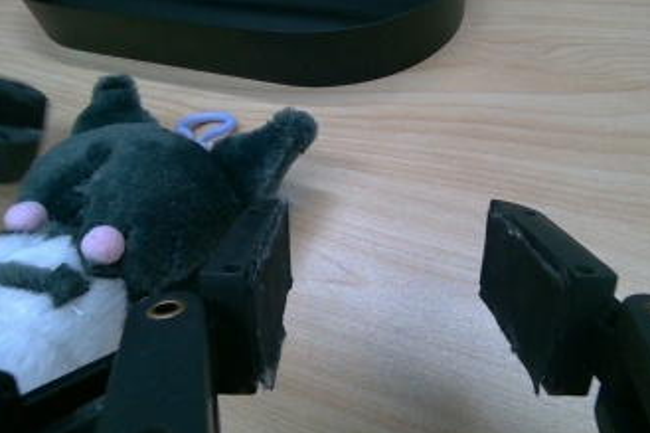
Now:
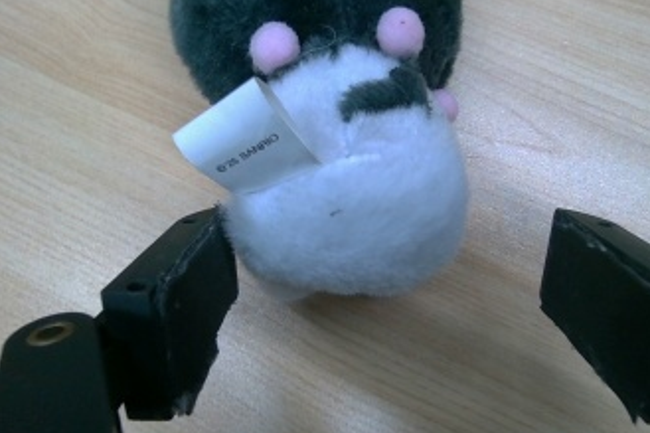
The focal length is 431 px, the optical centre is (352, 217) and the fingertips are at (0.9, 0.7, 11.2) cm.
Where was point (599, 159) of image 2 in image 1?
[393, 286]
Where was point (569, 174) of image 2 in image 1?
[369, 301]
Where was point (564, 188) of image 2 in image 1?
[364, 312]
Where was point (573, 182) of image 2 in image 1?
[373, 307]
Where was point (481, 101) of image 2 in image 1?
[298, 251]
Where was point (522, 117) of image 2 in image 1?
[331, 260]
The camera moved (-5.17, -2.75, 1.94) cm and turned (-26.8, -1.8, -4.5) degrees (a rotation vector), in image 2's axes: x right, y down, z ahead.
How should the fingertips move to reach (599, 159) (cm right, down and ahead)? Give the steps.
In image 1: (393, 286)
Lens distortion: small
With the camera's turn undone = (393, 286) rotated by (26.8, 1.8, 4.5) degrees = (411, 83)
Shift in x = 411 - 599 = -188 px
Pixels from centre = 411 - 352 = 59 px
Depth = (focal length * move right - pixels from centre * move ahead) / shift = (431 * (-5.17) - 59 * 1.94) / (-188) = (-2228.27 - 114.46) / (-188) = -2342.73 / (-188) = 12.5 cm
Right of the camera = (x - centre x) * depth / focal length = (599 - 352) * 12.5 / 431 = 7.2 cm
Down from the camera = (y - centre y) * depth / focal length = (159 - 217) * 12.5 / 431 = -1.7 cm
Offset = (right, down, depth) - fingertips = (7.2, -1.7, 12.5) - (0.9, 0.7, 11.2) = (6.3, -2.4, 1.3) cm
Between the fingers? no
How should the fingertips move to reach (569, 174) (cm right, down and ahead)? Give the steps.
In image 1: (369, 301)
Lens distortion: small
With the camera's turn undone = (369, 301) rotated by (26.8, 1.8, 4.5) degrees = (385, 97)
Shift in x = 385 - 569 = -184 px
Pixels from centre = 385 - 352 = 33 px
Depth = (focal length * move right - pixels from centre * move ahead) / shift = (431 * (-5.17) - 33 * 1.94) / (-184) = (-2228.27 - 64.02) / (-184) = -2292.29 / (-184) = 12.5 cm
Right of the camera = (x - centre x) * depth / focal length = (569 - 352) * 12.5 / 431 = 6.3 cm
Down from the camera = (y - centre y) * depth / focal length = (174 - 217) * 12.5 / 431 = -1.2 cm
Offset = (right, down, depth) - fingertips = (6.3, -1.2, 12.5) - (0.9, 0.7, 11.2) = (5.4, -1.9, 1.3) cm
Between the fingers? no
